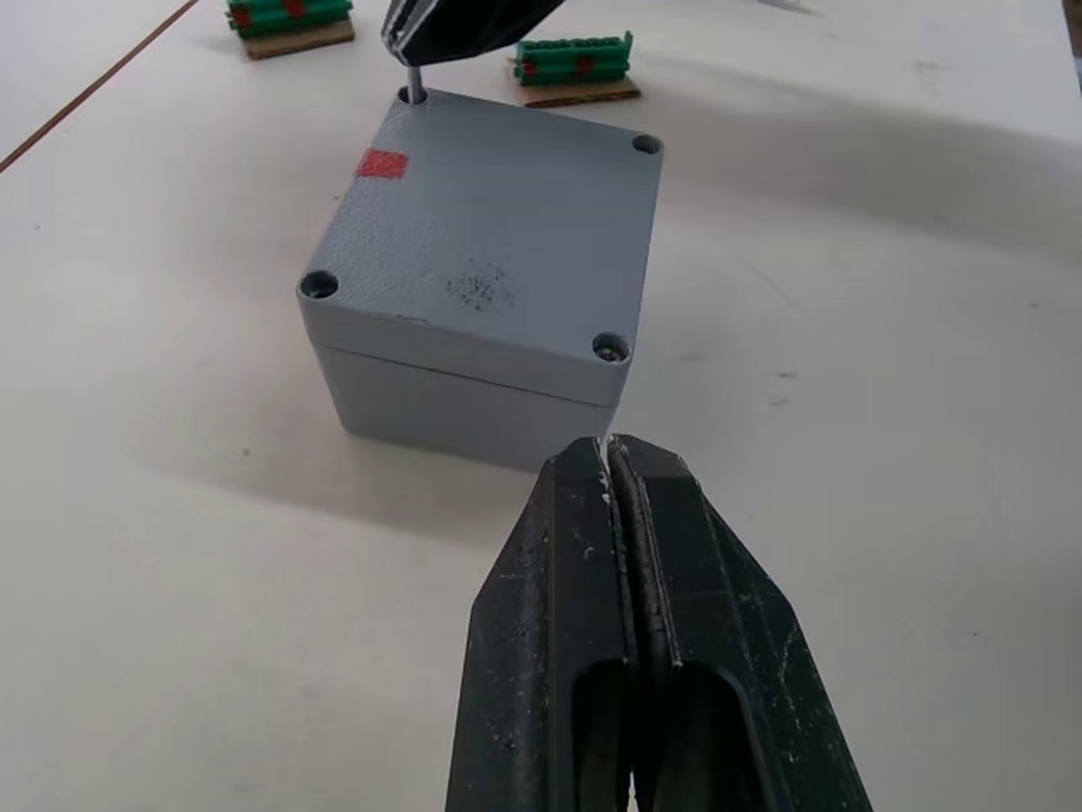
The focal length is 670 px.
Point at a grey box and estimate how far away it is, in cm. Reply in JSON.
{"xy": [459, 398], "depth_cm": 15.5}
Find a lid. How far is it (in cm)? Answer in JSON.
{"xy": [489, 219], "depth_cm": 15.3}
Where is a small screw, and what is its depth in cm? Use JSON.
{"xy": [413, 78], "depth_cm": 16.8}
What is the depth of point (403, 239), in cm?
14.7
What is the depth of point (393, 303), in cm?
13.7
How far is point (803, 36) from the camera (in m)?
0.322
